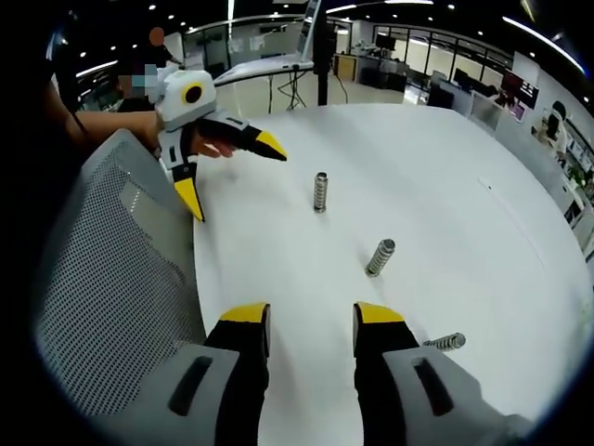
Depth to the spot at pixel (314, 230), please. Report lengths in cm. Tell me briefly. -> About 24.5 cm.
How much distance separates the camera from the spot at pixel (416, 234)? Report lengths in cm. Tell me briefly. -> I'd say 23.7 cm.
What is the depth value of the spot at pixel (221, 305)? Report lengths in cm. Tell me briefly. -> 18.5 cm.
Which one is deeper in the image, the spot at pixel (291, 140) or the spot at pixel (215, 66)? Tell me briefly. -> I'd go with the spot at pixel (215, 66).
Which one is more in the foreground, the spot at pixel (150, 319) or the spot at pixel (356, 110)? Tell me briefly. -> The spot at pixel (150, 319) is the nearer one.
Roughly how far is the spot at pixel (215, 66) from the spot at pixel (150, 319) in the actual scene? Report lengths in cm. Tell me briefly. -> roughly 548.5 cm
How distant is the spot at pixel (314, 230) from the spot at pixel (416, 234)? Report lengths in cm. Tell me briefly. -> I get 14.0 cm.
